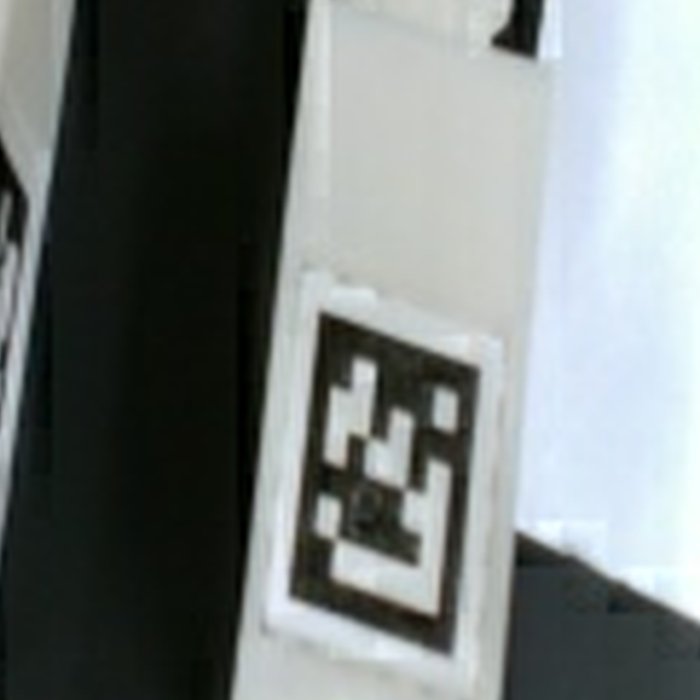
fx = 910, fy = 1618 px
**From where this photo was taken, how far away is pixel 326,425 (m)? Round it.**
0.11

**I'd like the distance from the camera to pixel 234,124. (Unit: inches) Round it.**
6

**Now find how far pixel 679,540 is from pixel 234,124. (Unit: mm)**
77

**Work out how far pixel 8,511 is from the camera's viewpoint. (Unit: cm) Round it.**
13

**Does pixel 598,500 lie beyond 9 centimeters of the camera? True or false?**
true

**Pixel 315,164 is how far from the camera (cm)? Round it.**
11

